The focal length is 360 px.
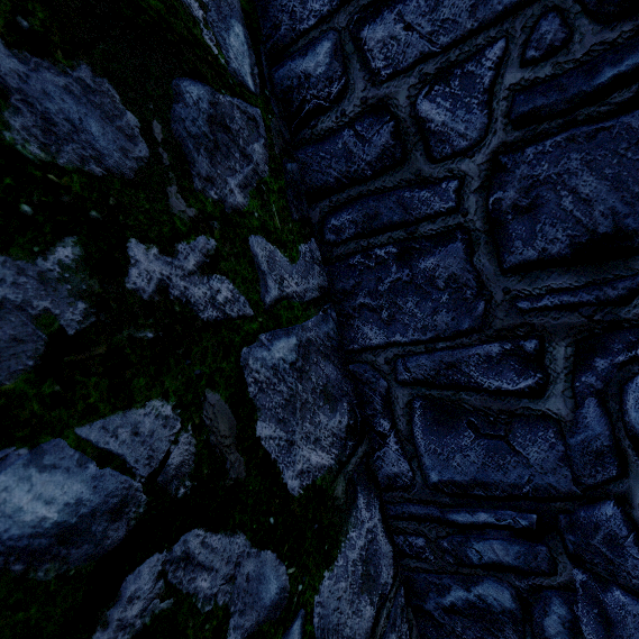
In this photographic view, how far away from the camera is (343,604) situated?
159 cm

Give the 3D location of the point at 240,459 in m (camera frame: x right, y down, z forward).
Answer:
(-0.27, 0.48, 1.24)

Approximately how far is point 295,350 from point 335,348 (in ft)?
1.22

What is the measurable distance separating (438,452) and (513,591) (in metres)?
0.78

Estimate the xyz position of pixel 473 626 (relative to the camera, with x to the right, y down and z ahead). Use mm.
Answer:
(848, 1689, 2001)

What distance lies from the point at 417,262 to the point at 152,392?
4.30 feet

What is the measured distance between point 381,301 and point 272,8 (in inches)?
64.7

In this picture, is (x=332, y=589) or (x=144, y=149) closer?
(x=144, y=149)

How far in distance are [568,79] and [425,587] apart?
102 inches

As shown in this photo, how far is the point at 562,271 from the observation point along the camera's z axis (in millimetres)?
1498

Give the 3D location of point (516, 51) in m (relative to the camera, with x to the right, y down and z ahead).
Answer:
(0.78, -1.07, 1.43)

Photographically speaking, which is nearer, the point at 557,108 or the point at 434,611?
the point at 557,108

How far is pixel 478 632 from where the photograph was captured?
199 centimetres

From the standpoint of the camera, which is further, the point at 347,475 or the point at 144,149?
the point at 347,475

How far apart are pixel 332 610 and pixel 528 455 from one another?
3.63ft

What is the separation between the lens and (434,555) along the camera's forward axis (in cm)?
203

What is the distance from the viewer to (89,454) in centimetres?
85

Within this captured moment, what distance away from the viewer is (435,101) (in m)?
1.60

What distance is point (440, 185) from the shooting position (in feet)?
5.43

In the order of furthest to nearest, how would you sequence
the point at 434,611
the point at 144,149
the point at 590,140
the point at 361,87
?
the point at 434,611 → the point at 361,87 → the point at 590,140 → the point at 144,149

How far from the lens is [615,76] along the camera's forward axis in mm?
1309

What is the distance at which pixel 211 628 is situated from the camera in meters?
1.04

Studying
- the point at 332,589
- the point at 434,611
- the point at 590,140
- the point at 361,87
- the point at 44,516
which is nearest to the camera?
the point at 44,516
